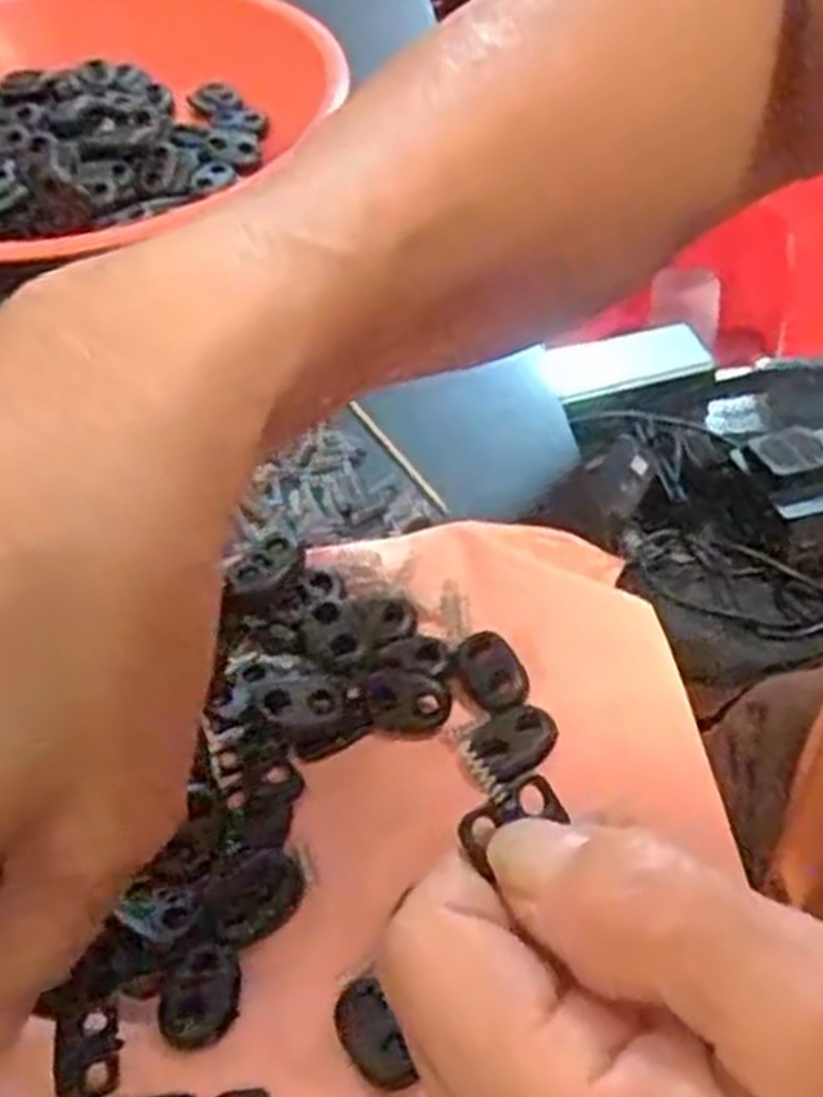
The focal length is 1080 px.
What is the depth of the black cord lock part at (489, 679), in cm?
25.9
